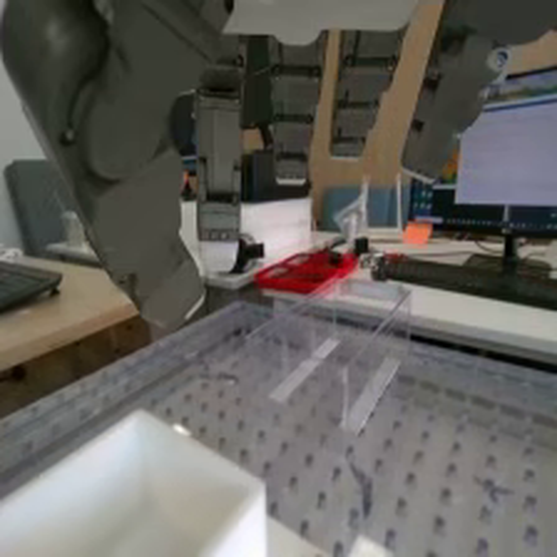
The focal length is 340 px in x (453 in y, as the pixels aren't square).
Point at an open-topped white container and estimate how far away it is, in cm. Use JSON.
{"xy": [140, 488], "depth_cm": 22.4}
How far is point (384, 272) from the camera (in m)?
0.947
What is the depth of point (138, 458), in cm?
22.3
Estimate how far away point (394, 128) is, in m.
2.744
